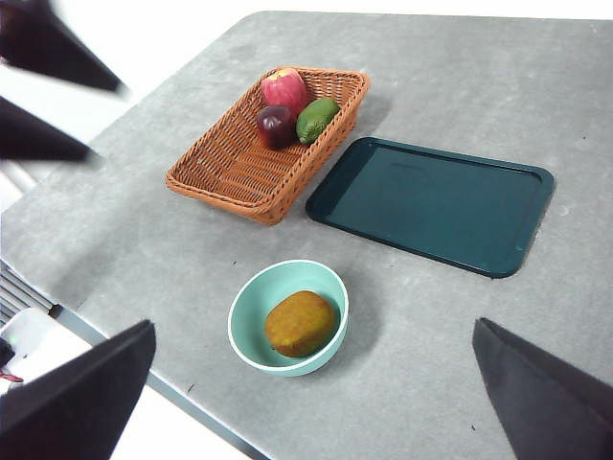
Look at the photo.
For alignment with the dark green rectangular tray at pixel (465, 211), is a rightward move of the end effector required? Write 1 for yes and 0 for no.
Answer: 1
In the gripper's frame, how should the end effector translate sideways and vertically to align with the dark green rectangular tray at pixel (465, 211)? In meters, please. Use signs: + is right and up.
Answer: [0.174, -0.090]
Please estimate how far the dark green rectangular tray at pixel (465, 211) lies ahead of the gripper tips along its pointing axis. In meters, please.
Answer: 0.370
